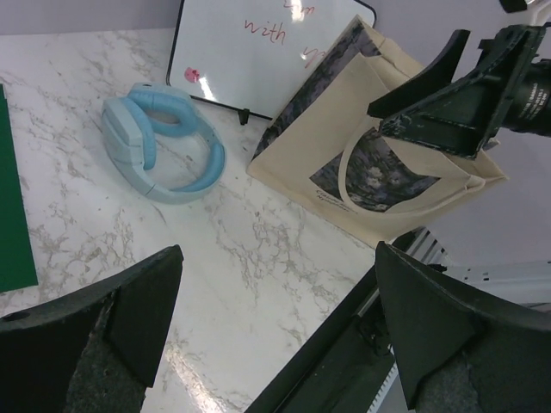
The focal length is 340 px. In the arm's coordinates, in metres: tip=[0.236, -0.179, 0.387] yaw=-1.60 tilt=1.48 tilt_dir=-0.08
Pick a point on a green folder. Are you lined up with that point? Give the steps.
Green folder: pixel (18, 273)
Going straight down, the gripper lands at: (139, 366)
Offset right in the picture ~ -0.162 m
Offset up in the picture ~ 0.089 m
Picture right, in the arm's axes = (cos(yaw), sin(yaw)) = (cos(-1.60), sin(-1.60)) = (-0.029, -1.000)
Picture up, in the arm's axes = (-sin(yaw), cos(yaw)) = (1.000, -0.029)
Move = offset right * picture right + offset up * picture up = -0.162 * (-0.029, -1.000) + 0.089 * (1.000, -0.029) = (0.094, 0.159) m
Target = tip + move = (0.236, -0.179) + (0.094, 0.159) = (0.330, -0.020) m
Length of the move = sqrt(0.094**2 + 0.159**2) = 0.185 m
Lined up (within 0.02 m)? 0.185 >= 0.02, so no
